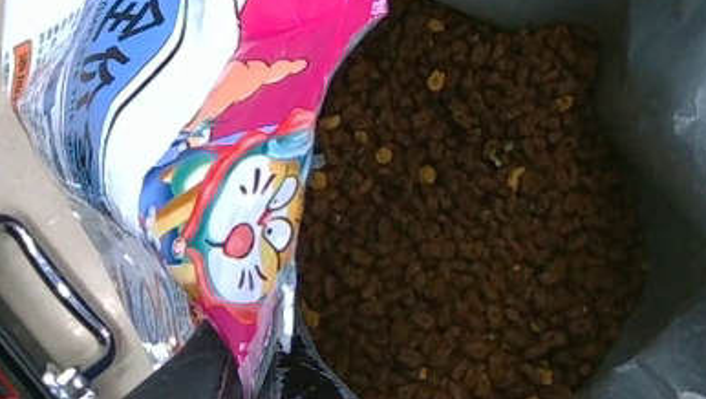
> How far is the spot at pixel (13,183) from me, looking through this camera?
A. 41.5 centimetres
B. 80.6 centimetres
A. 41.5 centimetres
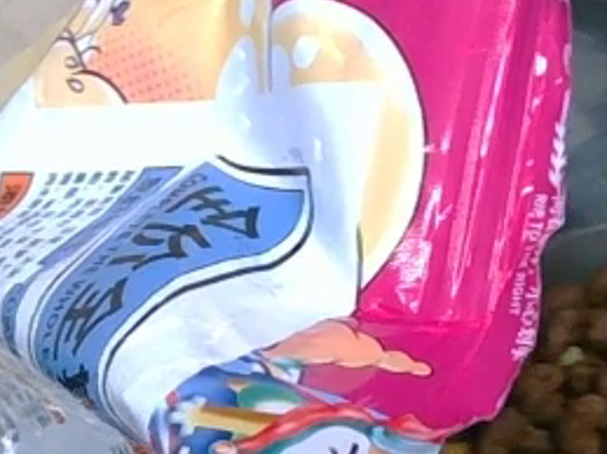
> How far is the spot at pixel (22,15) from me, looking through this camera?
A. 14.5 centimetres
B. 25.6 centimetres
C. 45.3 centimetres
C. 45.3 centimetres
